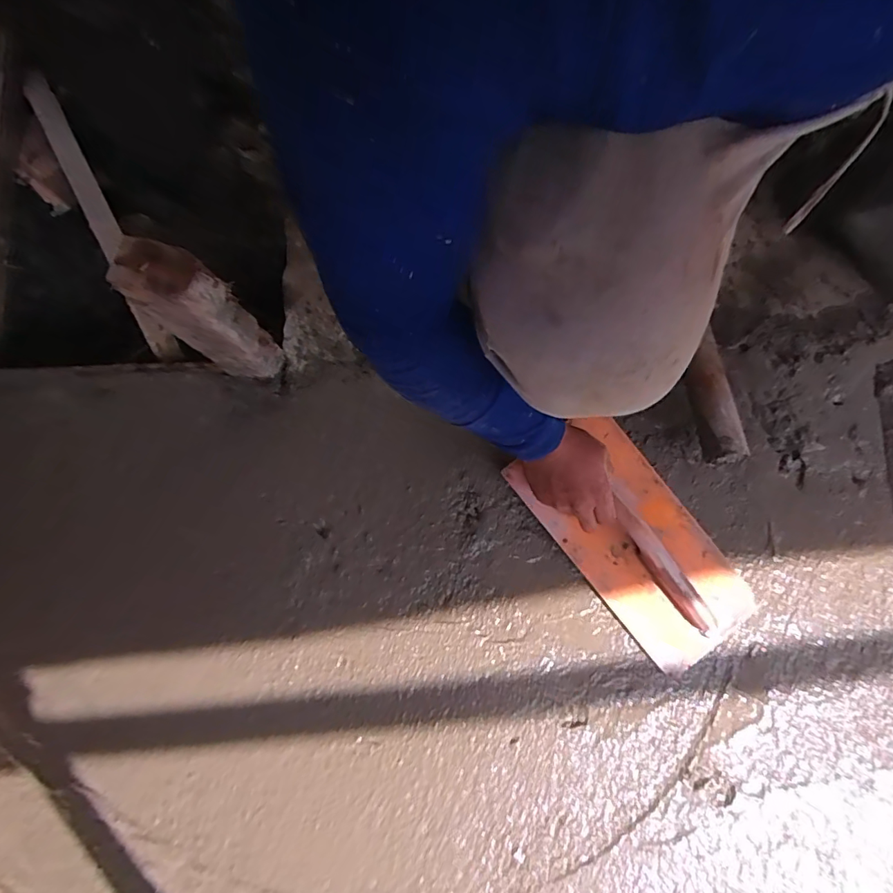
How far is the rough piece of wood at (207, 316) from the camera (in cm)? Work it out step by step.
Edges: (119, 249), (283, 369)
Actual span: about 25.1 cm
Span in the image = sqrt((283 - 119)^2 + (369 - 249)^2) = 203 px
Focal length: about 470 px
Depth = focal length * actual span / span in the image = 470 * 25.1 / 203 = 58.1 cm
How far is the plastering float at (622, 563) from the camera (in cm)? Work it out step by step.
Edges: (571, 422), (737, 627)
Actual span: about 33.3 cm
Span in the image = sqrt((737 - 571)^2 + (627 - 422)^2) = 264 px
Depth = focal length * actual span / span in the image = 470 * 33.3 / 264 = 59.3 cm
